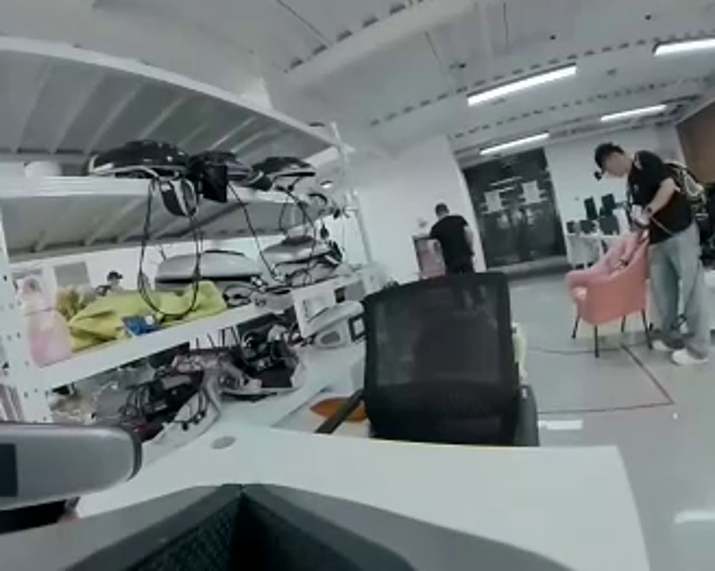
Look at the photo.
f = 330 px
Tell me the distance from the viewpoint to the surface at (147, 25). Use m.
1.50 meters
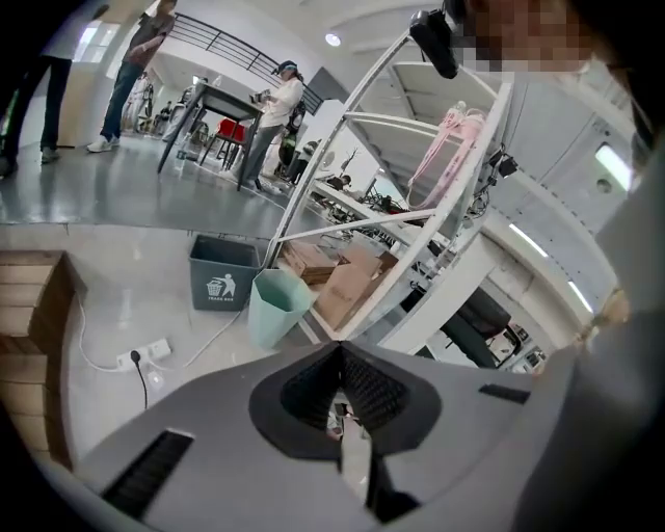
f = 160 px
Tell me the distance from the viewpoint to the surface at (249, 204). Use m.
1.14 meters
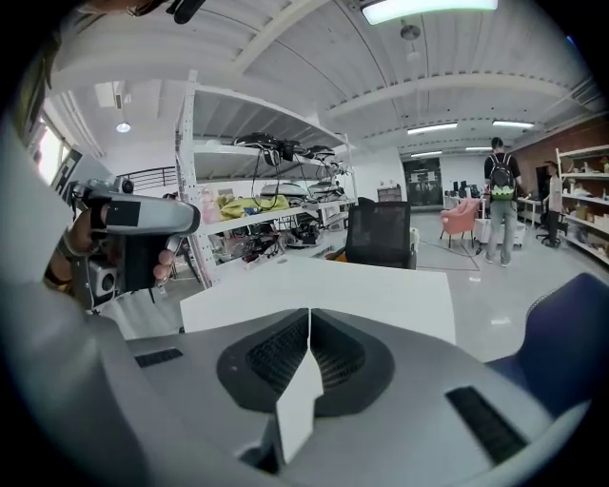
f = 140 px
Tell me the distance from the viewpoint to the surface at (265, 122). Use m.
1.07 meters
